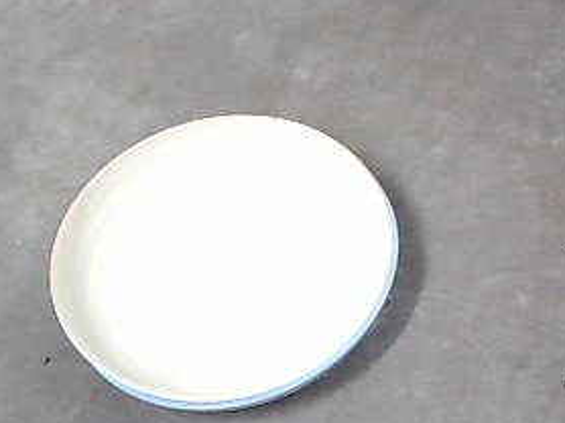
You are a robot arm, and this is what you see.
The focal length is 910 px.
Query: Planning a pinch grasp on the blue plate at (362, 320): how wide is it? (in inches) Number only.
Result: 7.8
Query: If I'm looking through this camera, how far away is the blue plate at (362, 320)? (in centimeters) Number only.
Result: 49.9
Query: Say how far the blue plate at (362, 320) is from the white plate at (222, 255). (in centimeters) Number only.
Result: 10.1
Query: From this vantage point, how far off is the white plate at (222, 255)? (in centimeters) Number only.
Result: 54.8
